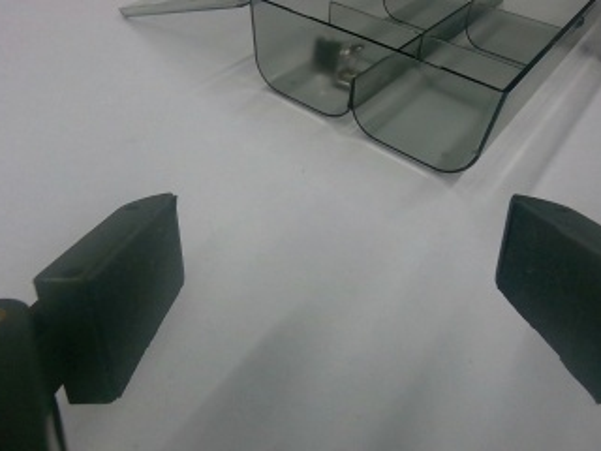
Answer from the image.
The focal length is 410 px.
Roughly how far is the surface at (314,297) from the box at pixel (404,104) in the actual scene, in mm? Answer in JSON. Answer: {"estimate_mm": 88}
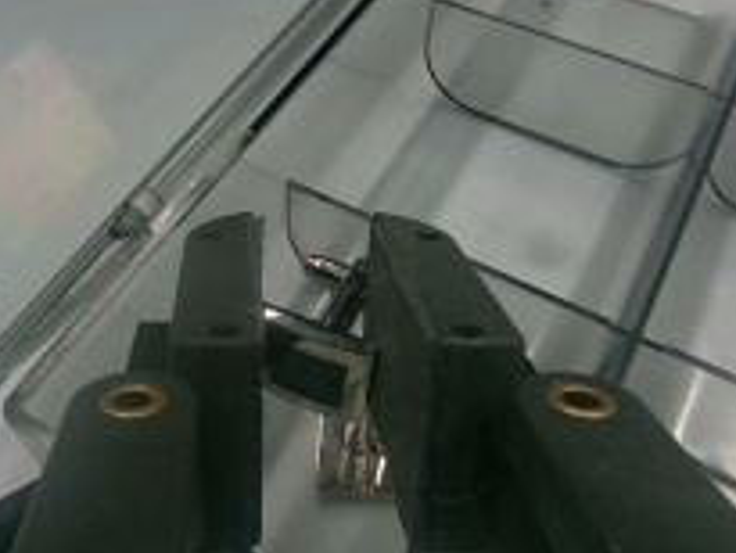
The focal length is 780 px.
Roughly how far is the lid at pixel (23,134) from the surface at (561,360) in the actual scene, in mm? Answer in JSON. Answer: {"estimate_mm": 124}
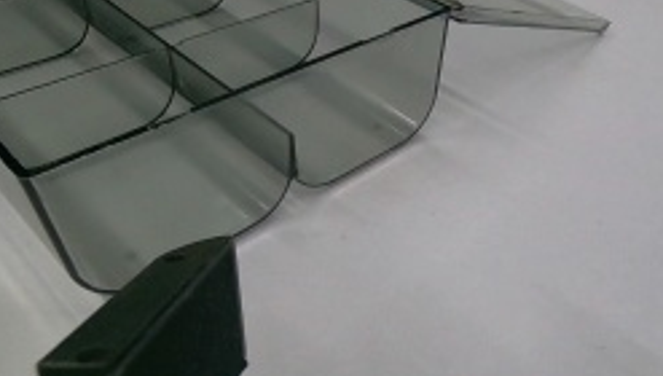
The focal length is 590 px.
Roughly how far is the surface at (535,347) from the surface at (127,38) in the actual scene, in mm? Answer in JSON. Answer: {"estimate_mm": 170}
